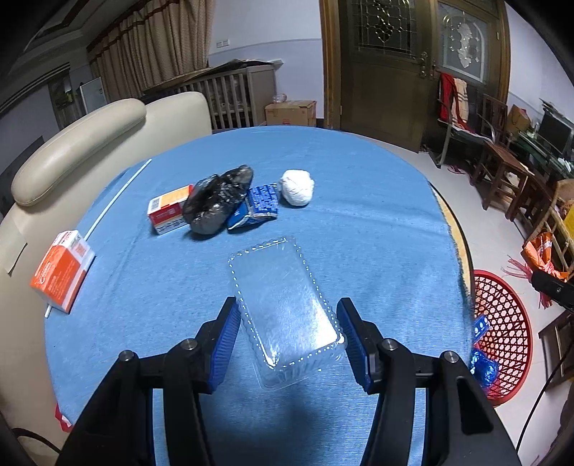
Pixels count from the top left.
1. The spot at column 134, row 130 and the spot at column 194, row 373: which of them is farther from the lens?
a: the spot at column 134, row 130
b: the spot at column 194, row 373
a
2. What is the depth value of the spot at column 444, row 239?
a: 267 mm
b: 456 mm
a
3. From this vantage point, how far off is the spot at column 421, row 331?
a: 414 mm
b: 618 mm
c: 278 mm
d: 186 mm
d
